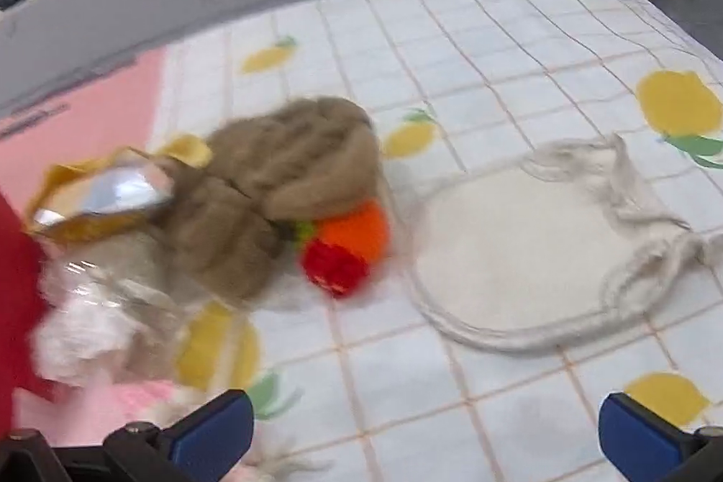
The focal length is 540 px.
Input: Suppose the red-and-orange crocheted toy leans over sideways onto the cream drawstring pouch. Which side of the red-and-orange crocheted toy should be propped, right or left, camera's view?
Output: right
Input: If columns are counted from the image's left edge, is the cream drawstring pouch's column number minus the red-and-orange crocheted toy's positive or negative?
Output: positive
Input: Suppose the cream drawstring pouch exactly fills one box and the red-and-orange crocheted toy exactly fills another. Which box holds the red-and-orange crocheted toy, the bigger box or the smaller box?
Output: the smaller box
Input: Which would hide a larger part of the camera image when carried close to the lens, the red-and-orange crocheted toy or the cream drawstring pouch?
Output: the cream drawstring pouch
